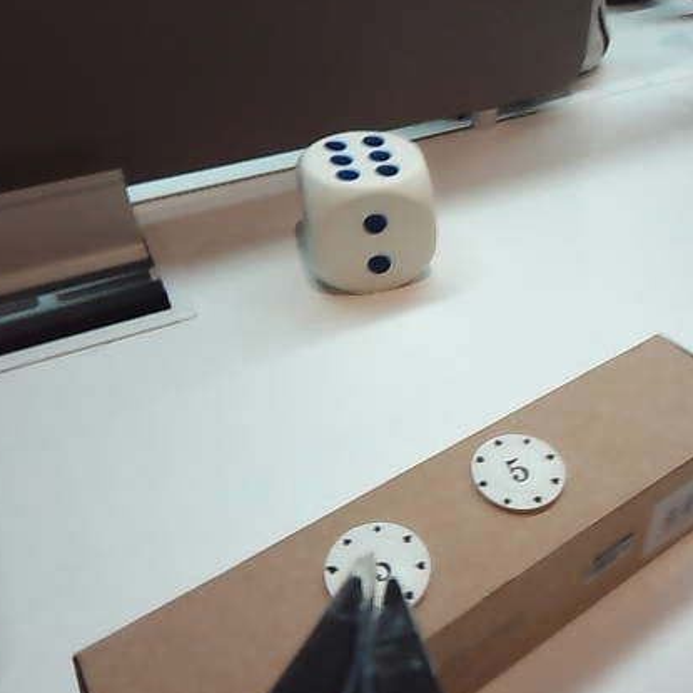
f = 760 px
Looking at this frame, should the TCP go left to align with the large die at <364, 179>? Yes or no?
Yes.
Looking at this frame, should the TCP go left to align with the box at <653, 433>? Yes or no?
No.
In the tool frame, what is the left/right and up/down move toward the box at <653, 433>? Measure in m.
0.099 m right and 0.131 m down.
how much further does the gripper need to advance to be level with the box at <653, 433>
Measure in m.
~0.200 m.
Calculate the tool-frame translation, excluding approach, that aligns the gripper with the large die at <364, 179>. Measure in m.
0.043 m left and 0.080 m down.
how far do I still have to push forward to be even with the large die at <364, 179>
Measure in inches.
~15.1 in.
